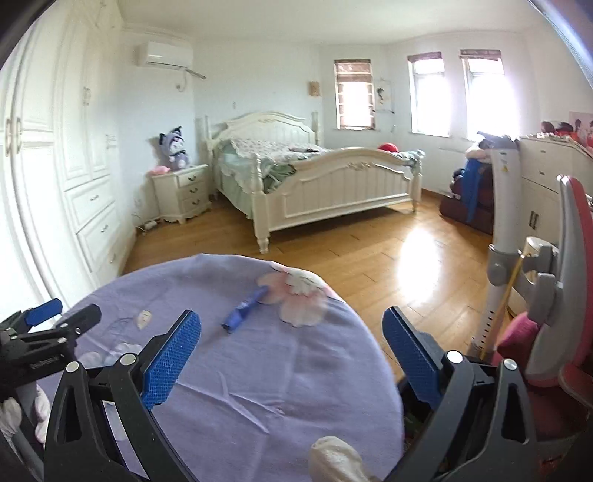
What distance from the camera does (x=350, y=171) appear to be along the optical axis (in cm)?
173.2

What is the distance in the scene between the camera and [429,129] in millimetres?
2607

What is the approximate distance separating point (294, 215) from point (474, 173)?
1851 mm

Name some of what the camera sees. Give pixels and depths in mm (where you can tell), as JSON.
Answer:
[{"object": "dresser", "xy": [549, 174]}, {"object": "white bed", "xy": [315, 178], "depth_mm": 1614}, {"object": "purple flowered cloth", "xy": [259, 371], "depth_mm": 218}, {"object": "blue wrapper", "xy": [245, 310], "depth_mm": 297}, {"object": "wooden floor", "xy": [371, 252], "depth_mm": 1537}]

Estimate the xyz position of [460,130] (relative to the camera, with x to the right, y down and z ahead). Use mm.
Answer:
(2243, -1577, 2117)

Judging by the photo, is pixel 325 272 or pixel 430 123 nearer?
pixel 325 272

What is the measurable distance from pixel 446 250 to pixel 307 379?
175.1 centimetres

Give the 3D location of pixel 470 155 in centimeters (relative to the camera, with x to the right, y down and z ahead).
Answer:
(182.9, -95.9, 166.3)

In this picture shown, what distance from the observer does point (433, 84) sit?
2.201 m

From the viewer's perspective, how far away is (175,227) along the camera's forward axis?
2267 millimetres

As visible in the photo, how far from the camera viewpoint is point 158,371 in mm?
64

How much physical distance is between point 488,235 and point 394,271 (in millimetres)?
1403

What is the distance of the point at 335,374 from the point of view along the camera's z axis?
0.206m

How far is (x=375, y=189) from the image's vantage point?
1933 millimetres

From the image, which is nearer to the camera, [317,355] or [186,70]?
[317,355]

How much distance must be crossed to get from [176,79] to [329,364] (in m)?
3.433

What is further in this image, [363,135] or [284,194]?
[363,135]

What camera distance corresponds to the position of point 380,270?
4.386 ft
